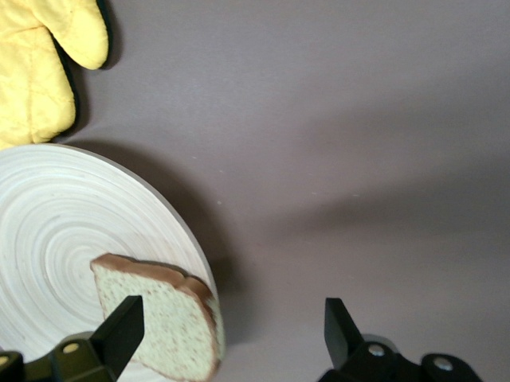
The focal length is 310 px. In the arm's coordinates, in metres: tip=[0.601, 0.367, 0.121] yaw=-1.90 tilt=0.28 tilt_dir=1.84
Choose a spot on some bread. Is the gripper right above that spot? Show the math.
Bread: pixel (181, 346)
Where the gripper would land: (274, 222)
Offset right in the image ≈ -0.076 m
Offset up in the image ≈ -0.104 m
Image right, in the arm's axes = (cos(yaw), sin(yaw)) = (cos(-1.90), sin(-1.90)) = (-0.323, -0.946)
Image up, in the arm's axes = (-sin(yaw), cos(yaw)) = (0.946, -0.323)
Move = offset right × image right + offset up × image up = -0.076 × (-0.323, -0.946) + (-0.104) × (0.946, -0.323) = (-0.074, 0.105) m
New position = tip + move = (0.601, 0.367) + (-0.074, 0.105) = (0.527, 0.472) m
Length of the move = √((-0.074)² + 0.105²) = 0.128 m
Lined up (within 0.02 m)? 0.128 ≥ 0.02, so no
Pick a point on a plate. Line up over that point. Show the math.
Plate: pixel (73, 207)
Where the gripper would land: (274, 222)
Offset right in the image ≈ -0.196 m
Offset up in the image ≈ 0.010 m
Image right, in the arm's axes = (cos(yaw), sin(yaw)) = (cos(-1.90), sin(-1.90)) = (-0.323, -0.946)
Image up, in the arm's axes = (-sin(yaw), cos(yaw)) = (0.946, -0.323)
Move = offset right × image right + offset up × image up = -0.196 × (-0.323, -0.946) + 0.010 × (0.946, -0.323) = (0.073, 0.182) m
New position = tip + move = (0.601, 0.367) + (0.073, 0.182) = (0.674, 0.549) m
Length of the move = √(0.073² + 0.182²) = 0.196 m
Lined up already (within 0.02 m)? 0.196 ≥ 0.02, so no
